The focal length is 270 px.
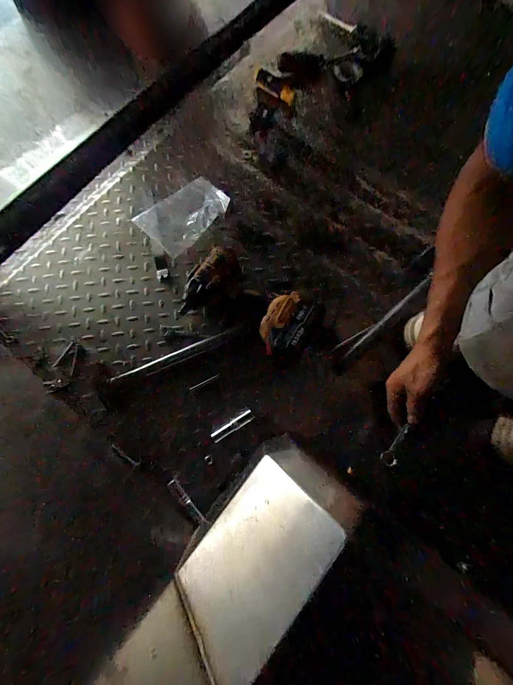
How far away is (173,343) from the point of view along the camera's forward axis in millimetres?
497

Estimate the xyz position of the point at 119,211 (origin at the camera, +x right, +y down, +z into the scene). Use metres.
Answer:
(-0.299, -0.284, 0.588)

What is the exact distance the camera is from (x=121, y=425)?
1.477 ft

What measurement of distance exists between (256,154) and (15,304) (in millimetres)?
617

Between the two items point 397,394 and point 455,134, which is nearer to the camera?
point 397,394

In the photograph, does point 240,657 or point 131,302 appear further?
point 131,302

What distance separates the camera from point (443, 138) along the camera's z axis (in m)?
0.53

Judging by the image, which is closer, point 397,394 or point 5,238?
point 397,394

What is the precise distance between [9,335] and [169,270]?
1.053ft

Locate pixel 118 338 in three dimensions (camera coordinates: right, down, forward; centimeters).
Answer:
(-26.0, -0.7, 50.0)

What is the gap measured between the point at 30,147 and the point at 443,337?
1.00m

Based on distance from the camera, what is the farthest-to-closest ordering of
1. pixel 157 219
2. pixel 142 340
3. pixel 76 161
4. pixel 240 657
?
1. pixel 76 161
2. pixel 157 219
3. pixel 142 340
4. pixel 240 657

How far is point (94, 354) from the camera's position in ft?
1.60

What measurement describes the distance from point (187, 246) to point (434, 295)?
44.3 cm

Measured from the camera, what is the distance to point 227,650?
9.31 inches

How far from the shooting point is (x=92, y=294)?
0.52 meters

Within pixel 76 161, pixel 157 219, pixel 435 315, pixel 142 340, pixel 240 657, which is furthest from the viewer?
pixel 76 161

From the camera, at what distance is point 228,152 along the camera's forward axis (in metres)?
0.67

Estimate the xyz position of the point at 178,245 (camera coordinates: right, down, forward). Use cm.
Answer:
(-16.0, -19.5, 54.9)

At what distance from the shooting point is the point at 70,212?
604 millimetres

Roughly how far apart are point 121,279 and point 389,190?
0.58m

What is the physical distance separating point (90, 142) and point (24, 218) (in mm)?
244

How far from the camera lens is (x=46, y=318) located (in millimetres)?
513
